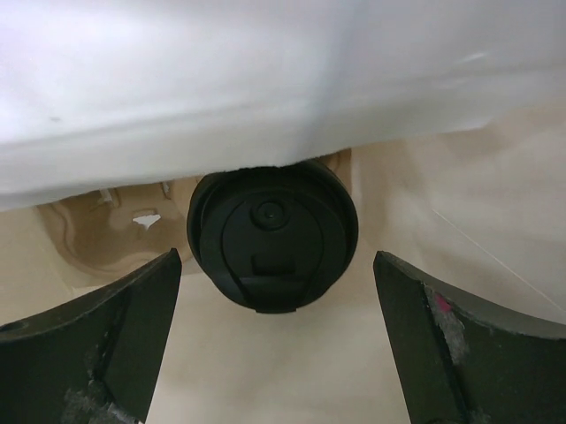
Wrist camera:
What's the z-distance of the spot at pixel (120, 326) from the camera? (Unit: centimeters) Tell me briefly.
Roughly 9.5cm.

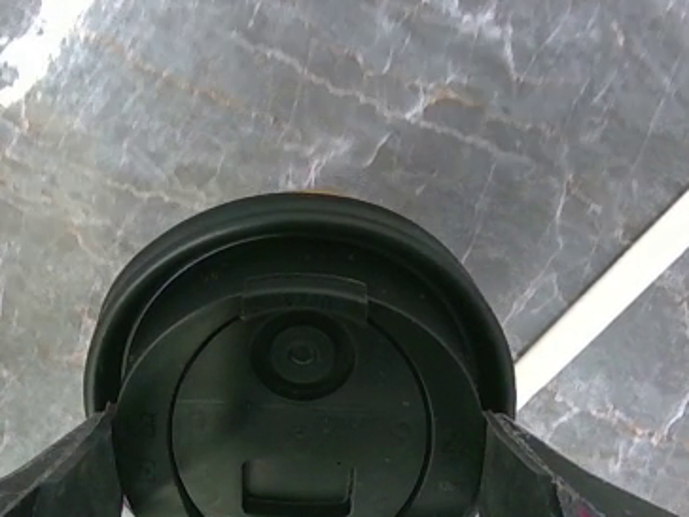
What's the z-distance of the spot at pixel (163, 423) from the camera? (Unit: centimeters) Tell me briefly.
Roughly 13.2cm.

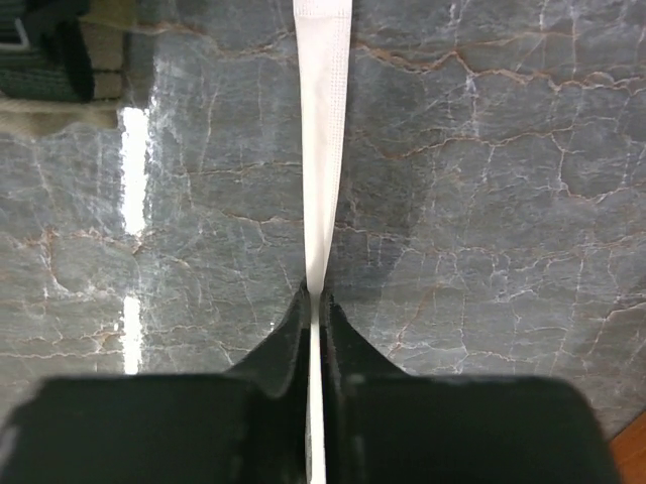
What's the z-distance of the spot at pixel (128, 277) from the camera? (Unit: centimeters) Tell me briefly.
Roughly 14.5cm.

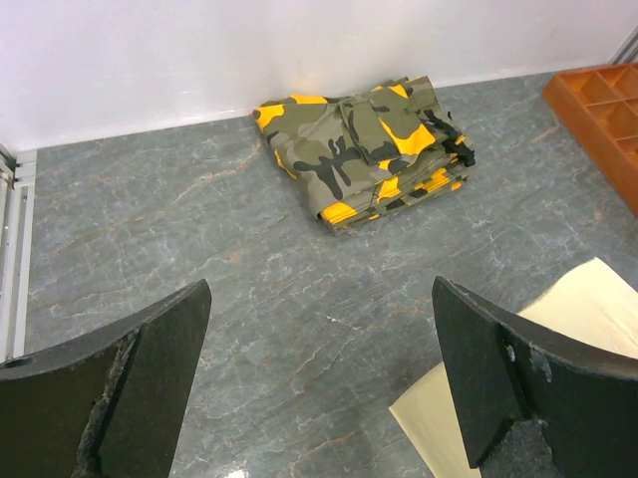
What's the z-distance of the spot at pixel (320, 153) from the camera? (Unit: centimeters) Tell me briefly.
Roughly 59.1cm.

